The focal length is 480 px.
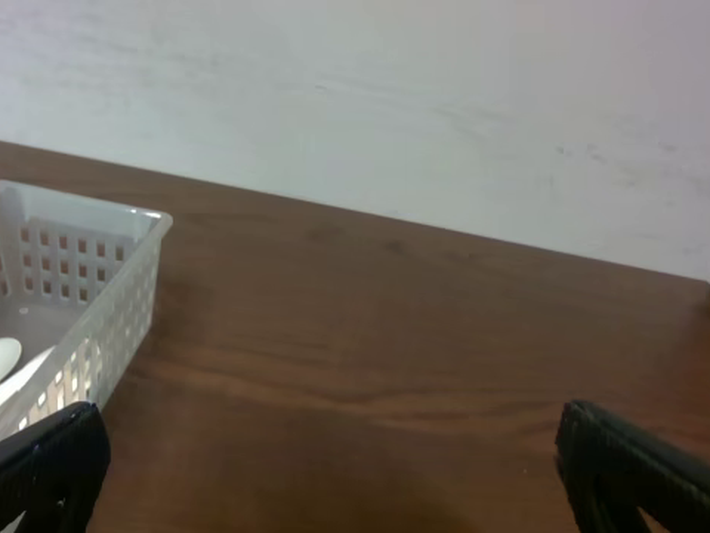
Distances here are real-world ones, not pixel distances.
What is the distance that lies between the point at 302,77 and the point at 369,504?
450mm

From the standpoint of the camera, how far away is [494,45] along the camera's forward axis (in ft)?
1.753

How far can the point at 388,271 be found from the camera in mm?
517

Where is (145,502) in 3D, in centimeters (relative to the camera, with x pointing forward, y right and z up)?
(24.3, -11.0, -12.4)

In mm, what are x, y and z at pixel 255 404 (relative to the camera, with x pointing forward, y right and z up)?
(317, -67, -92)

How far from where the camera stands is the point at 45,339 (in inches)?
12.42

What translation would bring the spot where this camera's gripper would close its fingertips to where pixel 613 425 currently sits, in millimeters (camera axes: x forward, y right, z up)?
(-12, 50, 8)

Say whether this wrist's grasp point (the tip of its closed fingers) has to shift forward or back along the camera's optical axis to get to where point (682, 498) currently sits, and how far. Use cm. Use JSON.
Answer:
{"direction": "back", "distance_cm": 2.8}

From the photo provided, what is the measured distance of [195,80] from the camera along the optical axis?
545 mm

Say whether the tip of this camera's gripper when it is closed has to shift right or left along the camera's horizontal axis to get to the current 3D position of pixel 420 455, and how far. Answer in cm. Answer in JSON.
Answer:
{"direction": "right", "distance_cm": 4.9}

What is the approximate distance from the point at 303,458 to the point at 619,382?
30.3 cm

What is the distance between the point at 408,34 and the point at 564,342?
14.16 inches

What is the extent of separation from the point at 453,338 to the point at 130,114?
17.91 inches

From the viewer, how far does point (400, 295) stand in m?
0.480

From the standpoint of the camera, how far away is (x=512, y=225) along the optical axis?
0.649 meters

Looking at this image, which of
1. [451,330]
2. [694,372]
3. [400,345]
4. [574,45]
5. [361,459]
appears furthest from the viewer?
[574,45]

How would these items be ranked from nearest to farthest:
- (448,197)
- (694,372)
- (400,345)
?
1. (400,345)
2. (694,372)
3. (448,197)

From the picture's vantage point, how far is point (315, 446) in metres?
0.301

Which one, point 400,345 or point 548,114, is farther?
point 548,114

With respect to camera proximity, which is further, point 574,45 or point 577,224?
point 577,224

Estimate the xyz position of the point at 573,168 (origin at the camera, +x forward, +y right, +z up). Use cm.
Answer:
(61.0, 26.8, 12.2)

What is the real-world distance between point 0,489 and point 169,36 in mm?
562

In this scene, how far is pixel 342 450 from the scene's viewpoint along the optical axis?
30.4 centimetres

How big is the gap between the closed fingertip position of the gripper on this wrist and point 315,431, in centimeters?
22.9

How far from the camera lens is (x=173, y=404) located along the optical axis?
301mm

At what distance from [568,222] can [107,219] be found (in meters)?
0.559
